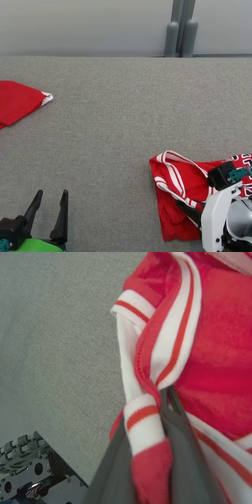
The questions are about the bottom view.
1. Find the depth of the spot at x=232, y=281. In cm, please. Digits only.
11.2
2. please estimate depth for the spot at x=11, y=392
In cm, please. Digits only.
25.9
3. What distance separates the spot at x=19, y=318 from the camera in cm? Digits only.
27.1
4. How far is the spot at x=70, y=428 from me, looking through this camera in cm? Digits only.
20.5
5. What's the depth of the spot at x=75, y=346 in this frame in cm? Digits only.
21.3
